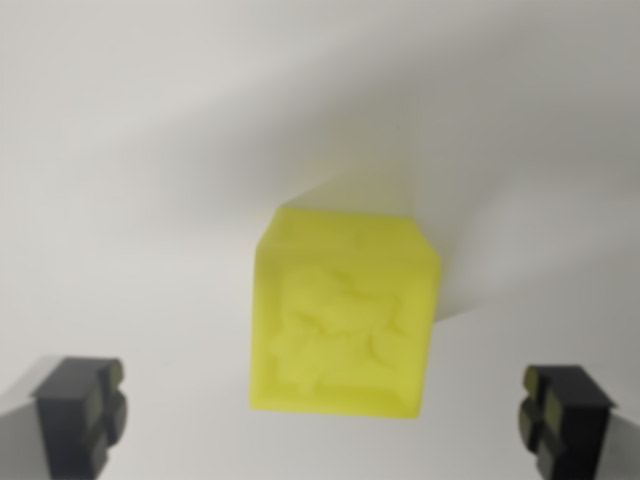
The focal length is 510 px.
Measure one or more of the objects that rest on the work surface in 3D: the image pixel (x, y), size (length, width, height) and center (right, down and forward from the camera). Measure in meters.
yellow cube: [345, 303], [0.055, 0.053, 0.053], [0.007, 0.022, 0.177] m

